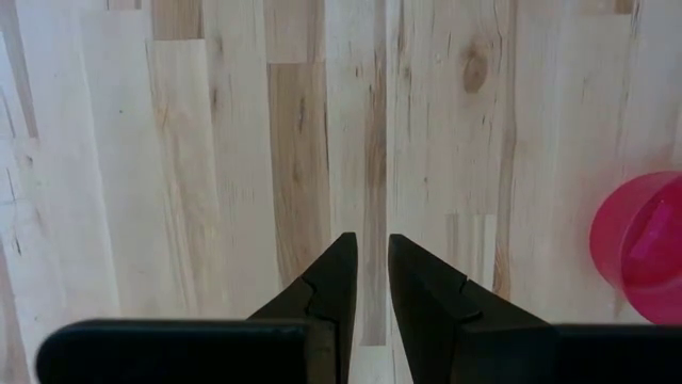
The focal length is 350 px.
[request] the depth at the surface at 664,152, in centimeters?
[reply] 26.2 cm
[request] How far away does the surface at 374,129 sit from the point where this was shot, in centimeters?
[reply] 26.2 cm
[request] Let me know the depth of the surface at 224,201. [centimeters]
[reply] 27.2 cm
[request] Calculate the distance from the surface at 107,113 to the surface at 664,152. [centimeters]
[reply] 42.8 cm
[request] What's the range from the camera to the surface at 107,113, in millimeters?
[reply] 261 mm
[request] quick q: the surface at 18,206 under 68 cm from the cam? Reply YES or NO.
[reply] YES
